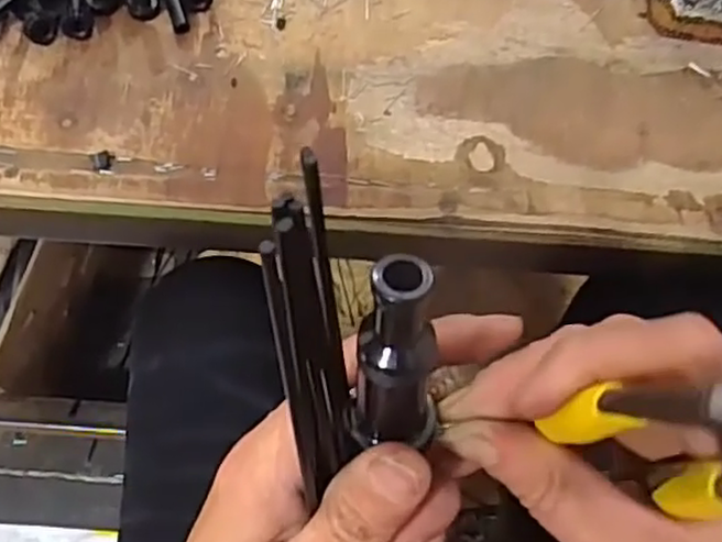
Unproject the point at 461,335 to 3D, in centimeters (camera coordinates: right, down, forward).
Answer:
(2.8, 1.8, 22.0)

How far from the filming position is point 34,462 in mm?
1052

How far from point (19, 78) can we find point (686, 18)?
379mm

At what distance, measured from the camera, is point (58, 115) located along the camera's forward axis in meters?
0.416

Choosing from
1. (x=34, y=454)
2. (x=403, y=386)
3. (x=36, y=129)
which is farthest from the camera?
(x=34, y=454)

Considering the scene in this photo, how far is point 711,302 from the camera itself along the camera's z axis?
48.03 inches

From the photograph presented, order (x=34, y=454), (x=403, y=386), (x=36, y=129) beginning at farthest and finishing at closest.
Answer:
1. (x=34, y=454)
2. (x=36, y=129)
3. (x=403, y=386)

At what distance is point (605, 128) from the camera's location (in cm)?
43.0

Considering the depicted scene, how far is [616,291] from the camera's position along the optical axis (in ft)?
4.269

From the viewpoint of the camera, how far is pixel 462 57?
1.465 ft

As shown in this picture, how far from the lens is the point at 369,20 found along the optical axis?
0.456 meters

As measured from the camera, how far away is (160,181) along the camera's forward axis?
403 mm

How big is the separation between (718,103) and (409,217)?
0.190 metres

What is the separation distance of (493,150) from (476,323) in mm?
219

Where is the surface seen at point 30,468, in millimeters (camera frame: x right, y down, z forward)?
(-456, 273, 1050)

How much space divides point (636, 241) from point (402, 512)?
25.9 centimetres

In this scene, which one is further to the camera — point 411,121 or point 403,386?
point 411,121

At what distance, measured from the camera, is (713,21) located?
44.1 centimetres

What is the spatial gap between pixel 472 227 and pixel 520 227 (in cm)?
2.5

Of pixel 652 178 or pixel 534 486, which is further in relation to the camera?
pixel 652 178

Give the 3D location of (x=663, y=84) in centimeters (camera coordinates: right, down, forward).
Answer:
(17.1, -10.7, 44.4)

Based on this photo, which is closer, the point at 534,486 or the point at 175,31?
the point at 534,486

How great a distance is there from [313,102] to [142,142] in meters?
0.096
